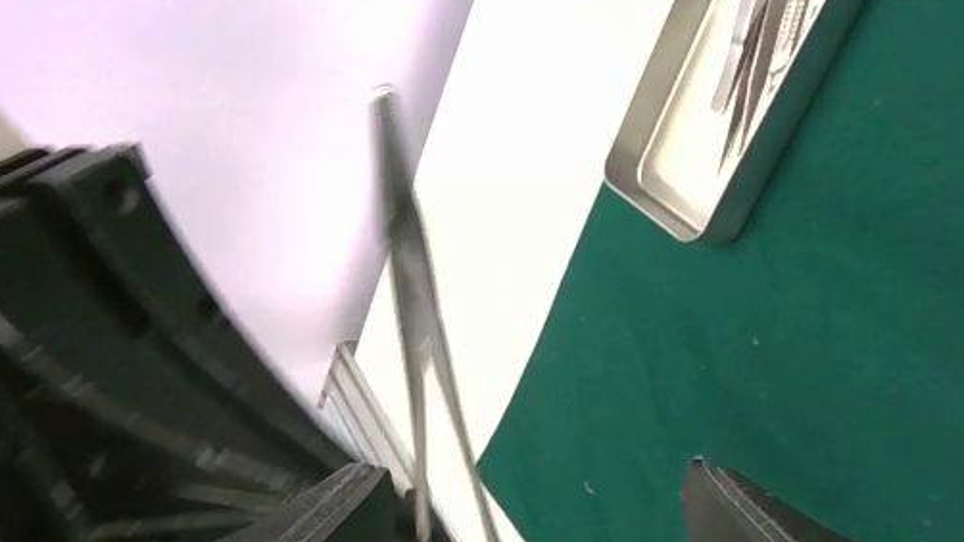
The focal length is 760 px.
lateral offset of the tray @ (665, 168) from the gripper fingers?
Options: 8 cm right | 8 cm left
8 cm right
The cloth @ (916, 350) closer than 10 cm to the fingertips?
Options: Yes | No
No
Question for the scene: gripper goes 60 cm ahead in its facing direction — is the tray still beyond it?
Options: Yes | No
No
